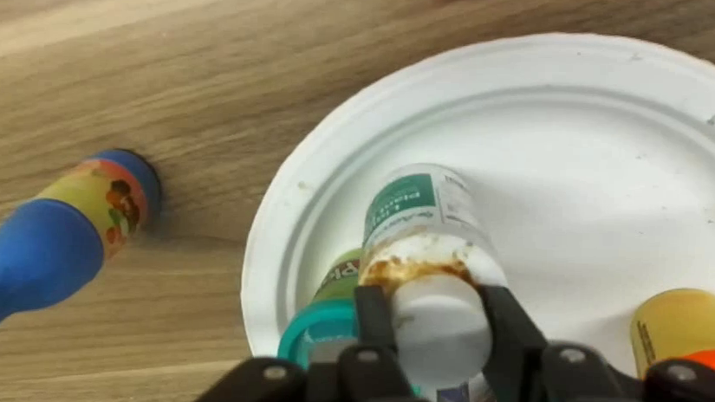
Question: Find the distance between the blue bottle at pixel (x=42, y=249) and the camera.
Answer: 18.8 centimetres

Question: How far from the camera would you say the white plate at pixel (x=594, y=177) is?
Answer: 23.3 centimetres

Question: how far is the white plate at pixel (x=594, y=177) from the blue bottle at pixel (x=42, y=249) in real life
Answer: 18.7 centimetres

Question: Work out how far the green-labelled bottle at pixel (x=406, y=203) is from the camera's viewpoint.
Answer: 19.9 centimetres

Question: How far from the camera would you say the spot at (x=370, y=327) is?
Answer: 14.1 centimetres

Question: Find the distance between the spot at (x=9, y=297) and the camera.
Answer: 17.7 centimetres

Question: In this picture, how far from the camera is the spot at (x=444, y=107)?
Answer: 21.0 centimetres

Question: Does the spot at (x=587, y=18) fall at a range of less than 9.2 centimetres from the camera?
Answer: no

